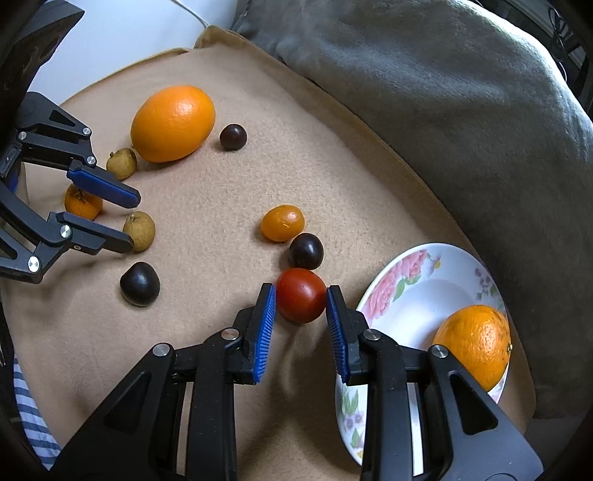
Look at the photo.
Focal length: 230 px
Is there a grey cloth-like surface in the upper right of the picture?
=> Yes, there is a grey cloth-like surface in the upper right.
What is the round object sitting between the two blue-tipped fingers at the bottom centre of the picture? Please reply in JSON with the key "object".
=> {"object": "red tomato"}
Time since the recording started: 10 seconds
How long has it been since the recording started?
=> It has been 10 seconds since the recording started.
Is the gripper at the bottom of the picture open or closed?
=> The gripper is open, with its two fingers apart.
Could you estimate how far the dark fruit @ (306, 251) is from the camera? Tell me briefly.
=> Roughly 139 mm from the viewpoint.
